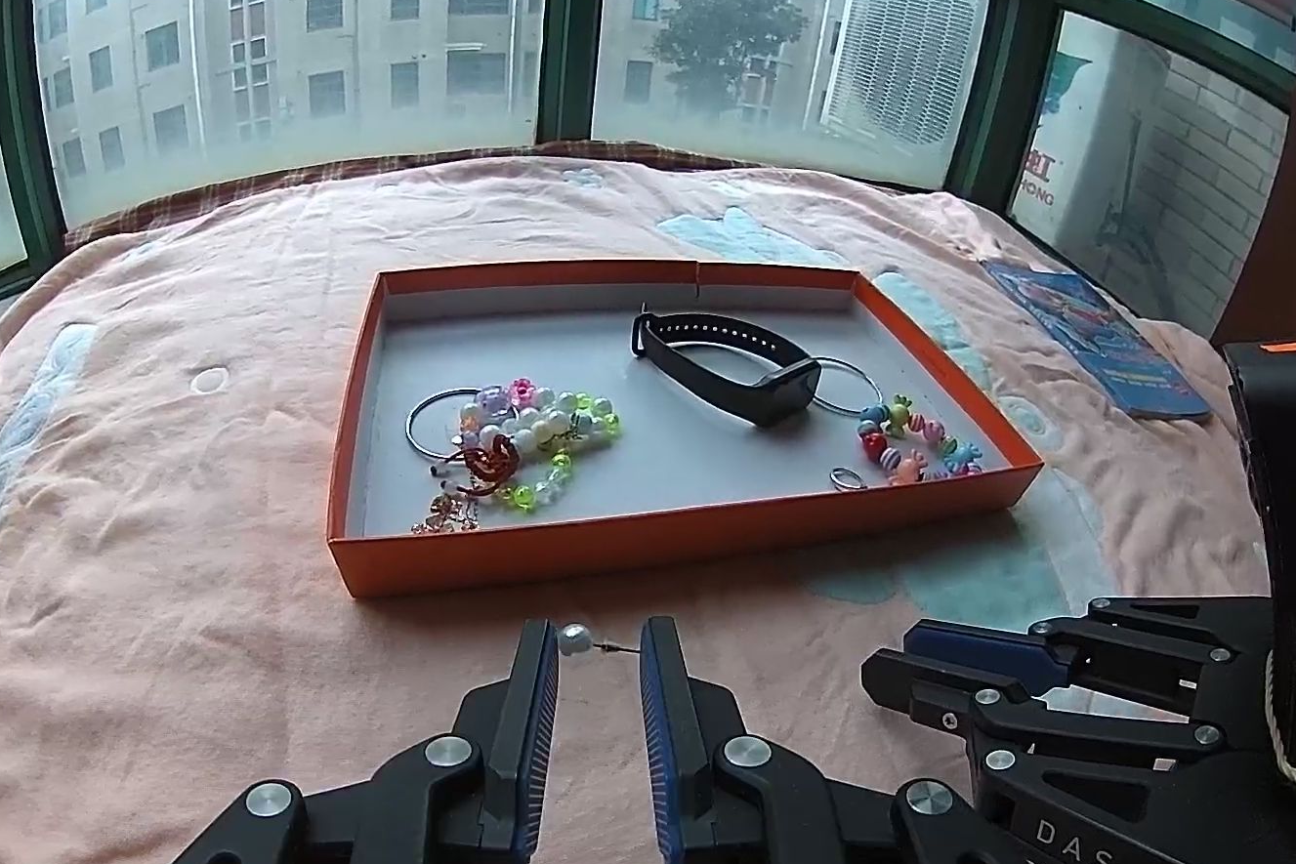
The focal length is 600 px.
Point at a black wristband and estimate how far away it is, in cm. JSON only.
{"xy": [787, 388], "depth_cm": 26.1}
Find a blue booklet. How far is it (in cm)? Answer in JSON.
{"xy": [1069, 308], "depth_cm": 43.9}
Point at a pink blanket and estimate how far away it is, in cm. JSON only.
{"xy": [158, 638], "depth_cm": 16.3}
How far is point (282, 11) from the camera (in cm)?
38.5
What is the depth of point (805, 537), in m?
0.214
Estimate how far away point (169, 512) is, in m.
0.204
